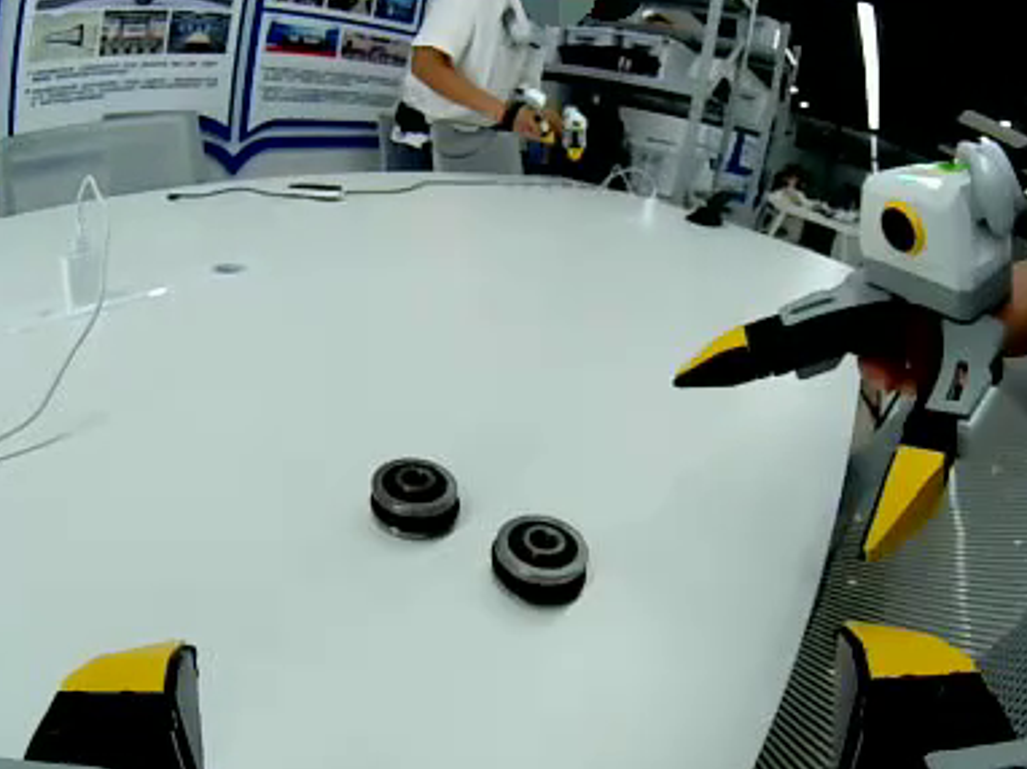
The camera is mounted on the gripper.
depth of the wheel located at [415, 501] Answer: 259 millimeters
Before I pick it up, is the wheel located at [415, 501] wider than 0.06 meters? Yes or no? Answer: No
